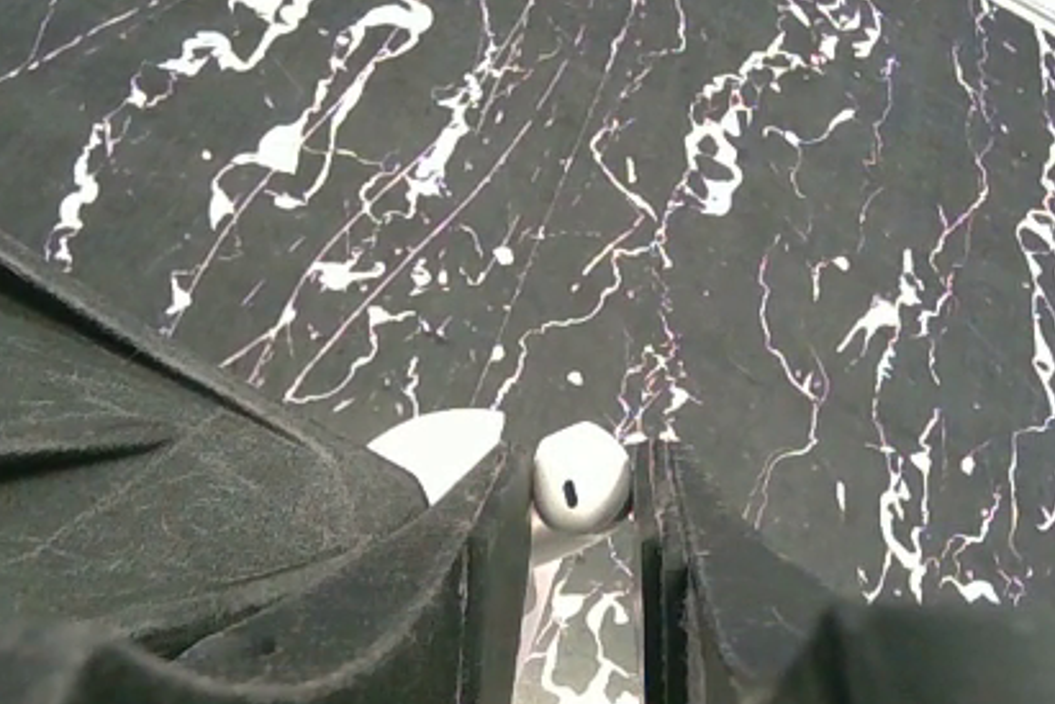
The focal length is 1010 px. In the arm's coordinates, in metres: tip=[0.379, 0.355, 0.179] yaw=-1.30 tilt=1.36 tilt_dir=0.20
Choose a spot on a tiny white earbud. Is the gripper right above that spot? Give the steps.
Tiny white earbud: pixel (578, 471)
Where the gripper would land: (581, 459)
Error right in the image ≈ -0.002 m
Error up in the image ≈ -0.004 m
Image right, in the arm's axes = (cos(yaw), sin(yaw)) = (cos(-1.30), sin(-1.30)) = (0.267, -0.964)
Image up, in the arm's axes = (-sin(yaw), cos(yaw)) = (0.964, 0.267)
Move = error right × image right + error up × image up = -0.002 × (0.267, -0.964) + (-0.004) × (0.964, 0.267) = (-0.004, 0.001) m
New position = tip + move = (0.379, 0.355) + (-0.004, 0.001) = (0.375, 0.356) m
Length of the move = √((-0.004)² + 0.001²) = 0.004 m
Lined up (within 0.02 m)? 0.004 < 0.02, so yes
